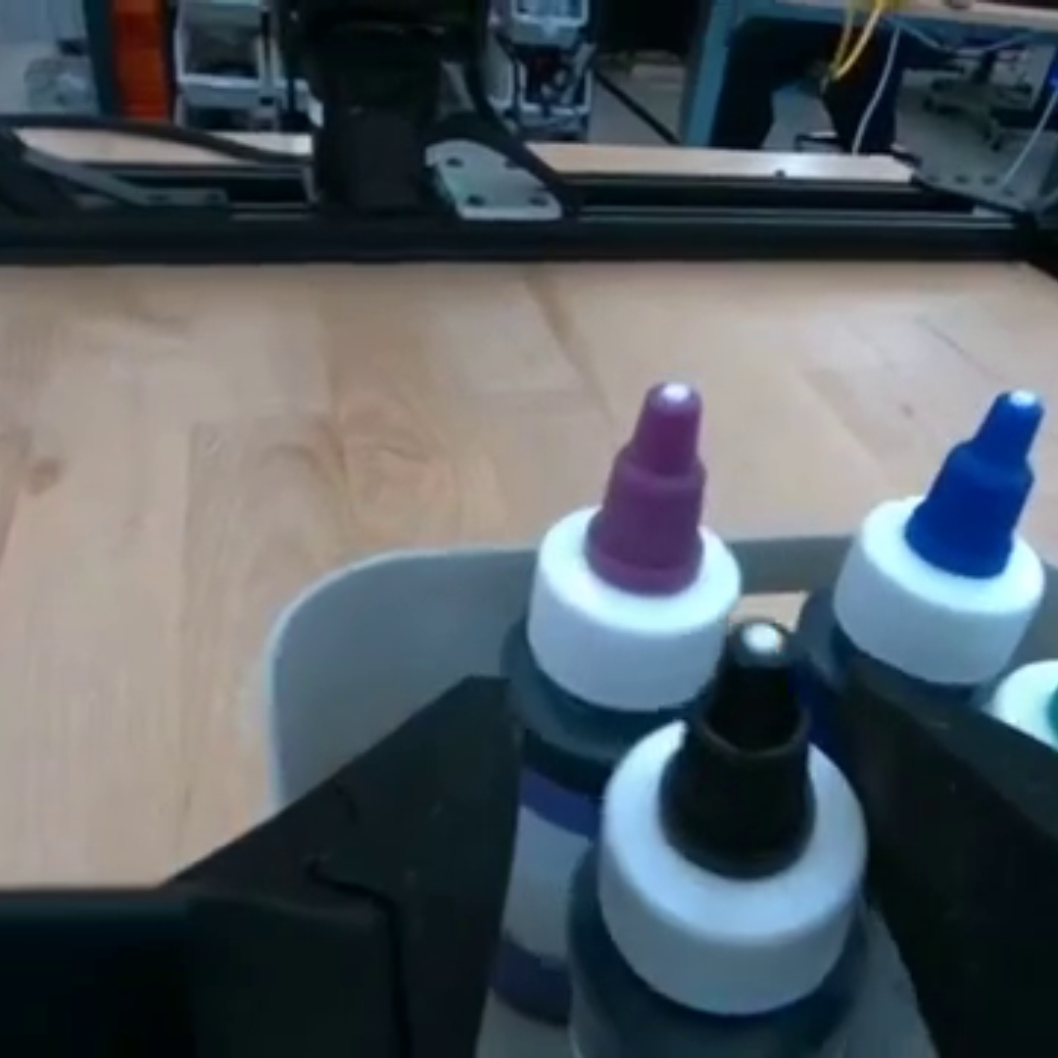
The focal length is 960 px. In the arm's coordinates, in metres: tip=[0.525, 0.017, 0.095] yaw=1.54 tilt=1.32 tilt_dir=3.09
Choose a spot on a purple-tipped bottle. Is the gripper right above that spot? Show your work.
Purple-tipped bottle: pixel (648, 553)
Going straight down, the gripper lands: below the picture
Error right in the picture ≈ -0.004 m
Error up in the picture ≈ 0.016 m
Picture right, in the arm's axes = (cos(yaw), sin(yaw)) = (cos(1.54), sin(1.54)) = (0.031, 1.000)
Picture up, in the arm's axes = (-sin(yaw), cos(yaw)) = (-1.000, 0.031)
Move = error right × picture right + error up × picture up = -0.004 × (0.031, 1.000) + 0.016 × (-1.000, 0.031) = (-0.016, -0.004) m
New position = tip + move = (0.525, 0.017) + (-0.016, -0.004) = (0.509, 0.013) m
Distance to move = √((-0.016)² + (-0.004)²) = 0.016 m
Lined up (within 0.02 m)? 0.016 < 0.02, so yes
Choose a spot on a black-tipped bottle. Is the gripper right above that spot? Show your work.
Black-tipped bottle: pixel (750, 771)
Going straight down, the gripper lands: below the picture
Error right in the picture ≈ 0.003 m
Error up in the picture ≈ -0.022 m (as if seen from straight overhead; perspective puts the point's pixel above the landing spot)
Picture right, in the arm's axes = (cos(yaw), sin(yaw)) = (cos(1.54), sin(1.54)) = (0.031, 1.000)
Picture up, in the arm's axes = (-sin(yaw), cos(yaw)) = (-1.000, 0.031)
Move = error right × picture right + error up × picture up = 0.003 × (0.031, 1.000) + (-0.022) × (-1.000, 0.031) = (0.022, 0.002) m
New position = tip + move = (0.525, 0.017) + (0.022, 0.002) = (0.547, 0.019) m
Distance to move = √(0.022² + 0.002²) = 0.022 m
Lined up (within 0.02 m)? 0.022 ≥ 0.02, so no
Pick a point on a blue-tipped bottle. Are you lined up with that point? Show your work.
Blue-tipped bottle: pixel (968, 559)
Going straight down, the gripper lands: below the picture
Error right in the picture ≈ 0.041 m
Error up in the picture ≈ 0.026 m
Picture right, in the arm's axes = (cos(yaw), sin(yaw)) = (cos(1.54), sin(1.54)) = (0.031, 1.000)
Picture up, in the arm's axes = (-sin(yaw), cos(yaw)) = (-1.000, 0.031)
Move = error right × picture right + error up × picture up = 0.041 × (0.031, 1.000) + 0.026 × (-1.000, 0.031) = (-0.025, 0.042) m
New position = tip + move = (0.525, 0.017) + (-0.025, 0.042) = (0.500, 0.059) m
Distance to move = √((-0.025)² + 0.042²) = 0.049 m
Lined up (within 0.02 m)? 0.049 ≥ 0.02, so no
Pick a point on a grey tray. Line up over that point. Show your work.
Grey tray: pixel (330, 630)
Going straight down, the gripper lands: below the picture
Error right in the picture ≈ -0.048 m
Error up in the picture ≈ 0.028 m
Picture right, in the arm's axes = (cos(yaw), sin(yaw)) = (cos(1.54), sin(1.54)) = (0.031, 1.000)
Picture up, in the arm's axes = (-sin(yaw), cos(yaw)) = (-1.000, 0.031)
Move = error right × picture right + error up × picture up = -0.048 × (0.031, 1.000) + 0.028 × (-1.000, 0.031) = (-0.029, -0.047) m
New position = tip + move = (0.525, 0.017) + (-0.029, -0.047) = (0.496, -0.030) m
Distance to move = √((-0.029)² + (-0.047)²) = 0.055 m
Lined up already (within 0.02 m)? 0.055 ≥ 0.02, so no
